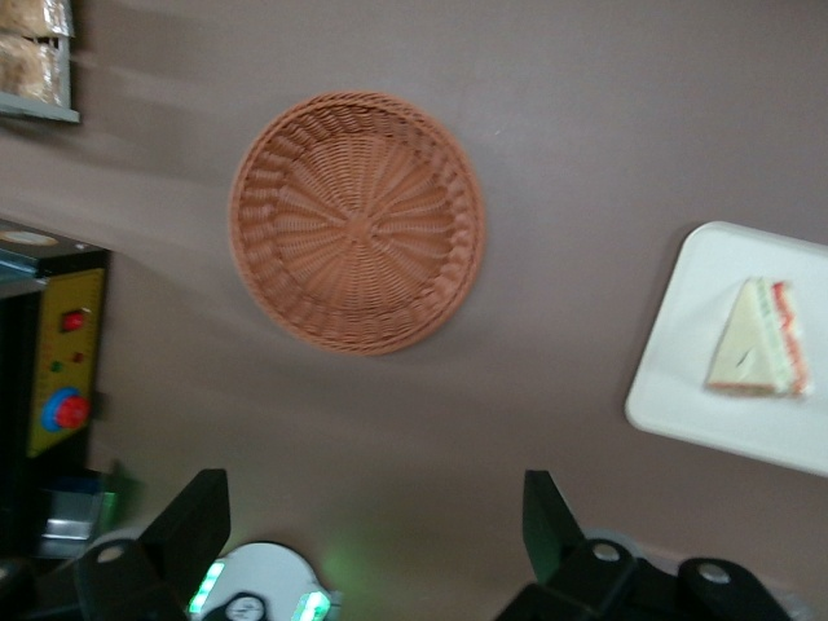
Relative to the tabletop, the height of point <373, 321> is 2.2 centimetres.
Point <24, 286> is 13.6 centimetres above the tabletop.
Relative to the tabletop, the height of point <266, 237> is 2.0 centimetres.
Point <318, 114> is 4.2 centimetres above the tabletop.
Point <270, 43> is 0.0 centimetres above the tabletop.
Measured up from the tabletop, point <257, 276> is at 4.3 centimetres.
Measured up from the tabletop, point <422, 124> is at 5.5 centimetres.
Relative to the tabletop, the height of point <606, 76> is 0.0 centimetres.
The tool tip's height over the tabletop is 47.4 centimetres.
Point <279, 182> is 1.6 centimetres above the tabletop.
